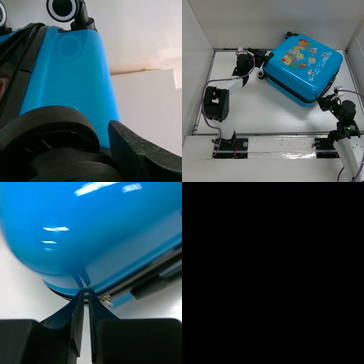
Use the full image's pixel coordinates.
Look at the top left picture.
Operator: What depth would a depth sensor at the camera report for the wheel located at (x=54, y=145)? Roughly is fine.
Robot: About 11 centimeters.
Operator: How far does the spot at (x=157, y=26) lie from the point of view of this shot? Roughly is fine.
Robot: About 60 centimeters.
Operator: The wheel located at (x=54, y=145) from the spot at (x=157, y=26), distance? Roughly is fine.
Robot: About 57 centimeters.
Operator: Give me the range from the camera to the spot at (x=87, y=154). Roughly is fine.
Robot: About 10 centimeters.
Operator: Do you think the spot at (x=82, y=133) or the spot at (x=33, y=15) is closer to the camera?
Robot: The spot at (x=82, y=133).
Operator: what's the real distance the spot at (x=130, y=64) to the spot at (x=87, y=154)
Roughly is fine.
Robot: About 78 centimeters.
